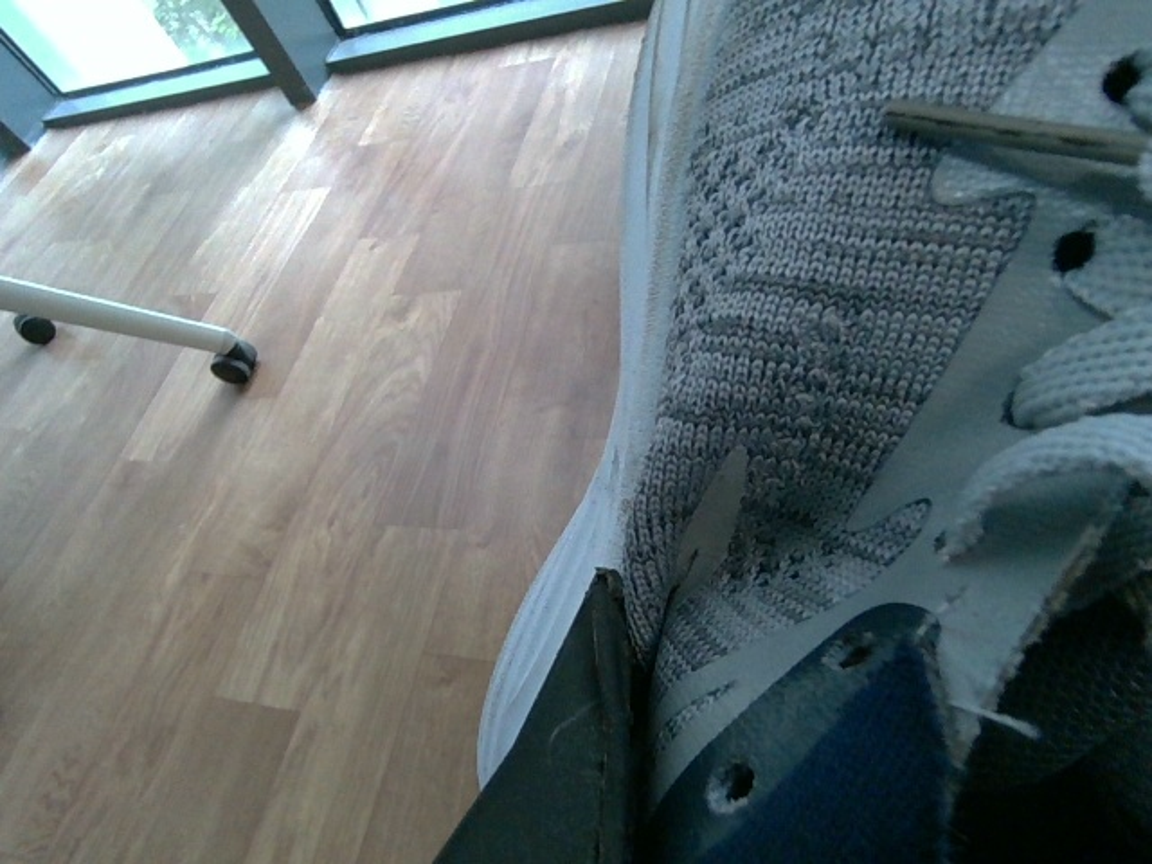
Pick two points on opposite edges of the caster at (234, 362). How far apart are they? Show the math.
Physical size ≈ 6.2 cm
Opposite edges: (225, 382), (245, 342)
Apparent size = √((245 - 225)² + (382 - 342)²) = 45 px
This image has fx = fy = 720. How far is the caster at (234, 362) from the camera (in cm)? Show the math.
Depth = focal length × physical size / apparent size = 720 × 6.2 / 45 = 99.2 cm
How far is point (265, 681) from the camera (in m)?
0.710
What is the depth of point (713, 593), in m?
0.085
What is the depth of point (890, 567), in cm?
7.3
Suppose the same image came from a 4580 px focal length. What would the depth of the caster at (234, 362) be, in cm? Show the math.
Depth = focal length × physical size / apparent size = 4580 × 6.2 / 45 = 631.0 cm
